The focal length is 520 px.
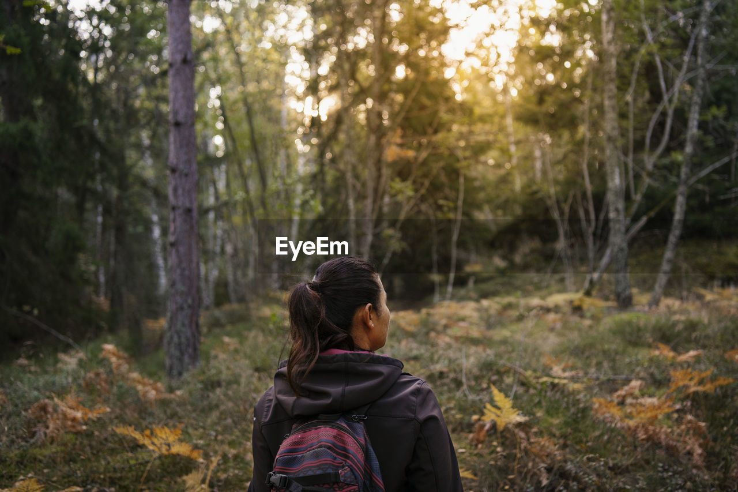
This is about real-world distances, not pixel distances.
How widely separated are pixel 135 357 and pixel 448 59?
10256 mm

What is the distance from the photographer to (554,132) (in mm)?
16516

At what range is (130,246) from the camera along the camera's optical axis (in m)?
15.7

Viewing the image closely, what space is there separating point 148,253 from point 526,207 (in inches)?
606

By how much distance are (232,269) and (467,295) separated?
914cm

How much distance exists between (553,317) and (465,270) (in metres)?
6.68

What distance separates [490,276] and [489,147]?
15.8 feet

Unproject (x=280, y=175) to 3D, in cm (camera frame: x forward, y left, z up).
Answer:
(942, 161, 129)

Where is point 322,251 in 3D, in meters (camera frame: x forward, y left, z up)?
(11.41, 1.03, -0.13)

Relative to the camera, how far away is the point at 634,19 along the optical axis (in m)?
11.6

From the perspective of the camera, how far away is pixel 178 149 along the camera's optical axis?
758cm

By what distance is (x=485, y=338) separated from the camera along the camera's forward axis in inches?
351

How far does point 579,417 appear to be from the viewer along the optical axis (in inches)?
192

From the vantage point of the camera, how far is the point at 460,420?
16.7 ft

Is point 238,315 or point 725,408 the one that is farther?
point 238,315

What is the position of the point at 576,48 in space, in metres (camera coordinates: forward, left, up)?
(14.12, -5.64, 5.38)

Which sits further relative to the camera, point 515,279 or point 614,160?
point 515,279

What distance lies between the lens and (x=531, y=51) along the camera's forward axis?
15.6 m

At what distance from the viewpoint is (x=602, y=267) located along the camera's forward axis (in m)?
11.7

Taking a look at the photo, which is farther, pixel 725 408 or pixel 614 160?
pixel 614 160

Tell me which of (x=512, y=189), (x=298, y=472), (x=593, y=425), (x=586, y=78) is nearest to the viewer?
(x=298, y=472)

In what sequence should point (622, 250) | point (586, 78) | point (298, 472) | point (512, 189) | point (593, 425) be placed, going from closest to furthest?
1. point (298, 472)
2. point (593, 425)
3. point (622, 250)
4. point (586, 78)
5. point (512, 189)

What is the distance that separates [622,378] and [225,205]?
1198cm
